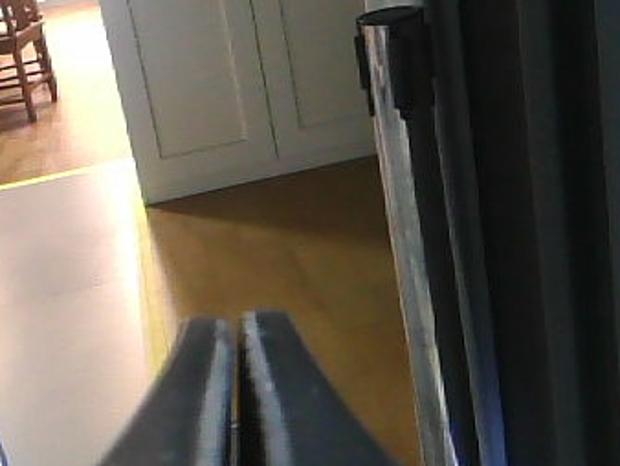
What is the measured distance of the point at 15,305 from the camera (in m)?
2.395

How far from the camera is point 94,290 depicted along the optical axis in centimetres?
241.5

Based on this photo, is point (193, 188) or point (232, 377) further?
point (193, 188)

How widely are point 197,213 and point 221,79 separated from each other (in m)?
0.460

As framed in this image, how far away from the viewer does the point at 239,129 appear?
3033 millimetres

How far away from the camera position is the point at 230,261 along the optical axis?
2.482 metres

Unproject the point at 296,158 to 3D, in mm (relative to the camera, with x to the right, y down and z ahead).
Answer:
(-51, -255, 3119)

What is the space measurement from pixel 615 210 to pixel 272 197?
260.1cm

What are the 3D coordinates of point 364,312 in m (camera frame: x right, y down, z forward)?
(0.121, 0.183, 2.146)

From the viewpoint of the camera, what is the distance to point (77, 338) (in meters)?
2.182

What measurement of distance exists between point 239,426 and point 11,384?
2.054 metres

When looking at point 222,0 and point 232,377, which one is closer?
point 232,377

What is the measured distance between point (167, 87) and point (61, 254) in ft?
2.145

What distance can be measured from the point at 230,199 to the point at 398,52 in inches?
81.53

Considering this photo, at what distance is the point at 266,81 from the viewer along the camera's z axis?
2986 mm

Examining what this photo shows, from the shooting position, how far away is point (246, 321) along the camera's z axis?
0.376 ft

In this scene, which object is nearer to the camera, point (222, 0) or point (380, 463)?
point (380, 463)

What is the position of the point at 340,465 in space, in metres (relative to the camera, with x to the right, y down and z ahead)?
(0.002, 0.020, 0.083)

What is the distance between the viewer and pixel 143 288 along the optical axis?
239.2 cm

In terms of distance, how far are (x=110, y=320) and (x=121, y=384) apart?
308mm

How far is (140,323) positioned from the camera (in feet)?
7.262
